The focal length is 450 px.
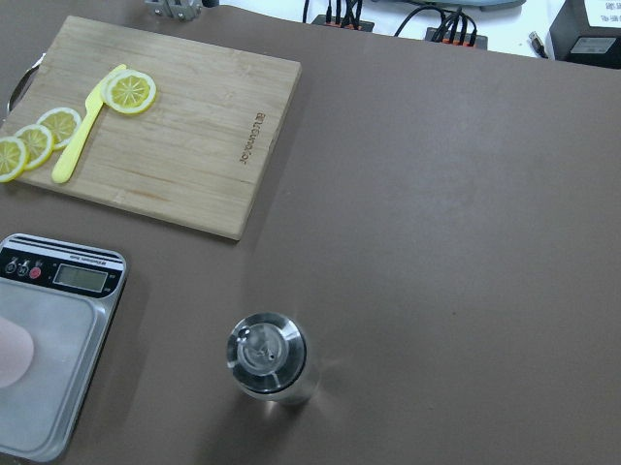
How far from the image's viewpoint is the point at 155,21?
59.6 centimetres

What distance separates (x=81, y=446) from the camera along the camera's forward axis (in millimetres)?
421

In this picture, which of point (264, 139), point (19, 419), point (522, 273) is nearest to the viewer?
point (19, 419)

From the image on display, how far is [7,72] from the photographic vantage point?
58.5 centimetres

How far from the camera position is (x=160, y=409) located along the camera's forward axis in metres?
0.430

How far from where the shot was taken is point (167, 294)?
0.470 meters

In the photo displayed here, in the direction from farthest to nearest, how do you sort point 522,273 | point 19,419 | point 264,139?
point 264,139 > point 522,273 > point 19,419

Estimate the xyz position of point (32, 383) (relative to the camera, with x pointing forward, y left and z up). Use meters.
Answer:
(0.406, 0.254, -0.139)

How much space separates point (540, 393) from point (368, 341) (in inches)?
6.54

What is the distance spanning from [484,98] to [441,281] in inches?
9.18

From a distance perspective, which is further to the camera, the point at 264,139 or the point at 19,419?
the point at 264,139

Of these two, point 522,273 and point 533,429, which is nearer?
point 533,429

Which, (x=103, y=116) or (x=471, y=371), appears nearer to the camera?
(x=471, y=371)

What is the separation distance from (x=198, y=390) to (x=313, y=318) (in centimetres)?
13.2

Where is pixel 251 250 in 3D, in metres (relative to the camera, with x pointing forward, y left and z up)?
(0.483, 0.064, -0.021)

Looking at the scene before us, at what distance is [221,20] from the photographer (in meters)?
0.591

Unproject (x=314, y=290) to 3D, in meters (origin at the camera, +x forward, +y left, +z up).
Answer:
(0.464, -0.003, -0.061)

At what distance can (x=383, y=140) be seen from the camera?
52.1 centimetres

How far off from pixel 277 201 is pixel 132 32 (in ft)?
1.001

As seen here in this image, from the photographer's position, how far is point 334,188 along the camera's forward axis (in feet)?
1.652

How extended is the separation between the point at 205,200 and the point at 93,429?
0.250 meters

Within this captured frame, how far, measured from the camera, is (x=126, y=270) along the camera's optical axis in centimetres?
47.9

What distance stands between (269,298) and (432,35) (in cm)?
47.0
